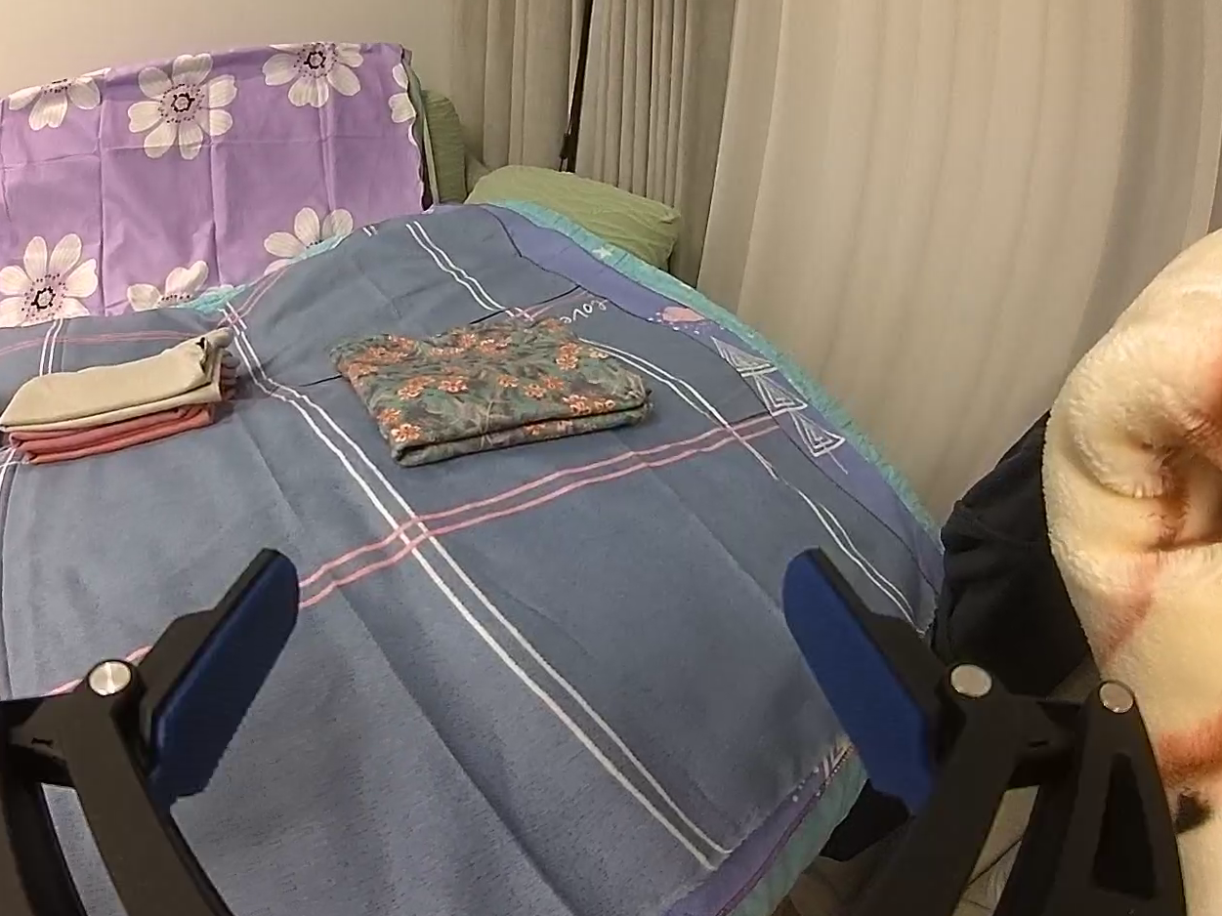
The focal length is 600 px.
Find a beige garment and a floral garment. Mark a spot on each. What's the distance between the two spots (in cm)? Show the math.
Beige garment: pixel (187, 373), depth ≈ 46.6 cm
Floral garment: pixel (469, 391), depth ≈ 46.6 cm
Gap in the image plane ≈ 25.6 cm
Depth gap = 46.6 - 46.6 = 0.0 cm
Distance = √(gap in the image plane² + depth gap²) = √(25.6² + 0.0²) = 25.6 cm
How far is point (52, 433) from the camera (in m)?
0.392
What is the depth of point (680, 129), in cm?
96.1
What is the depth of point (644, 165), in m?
1.058
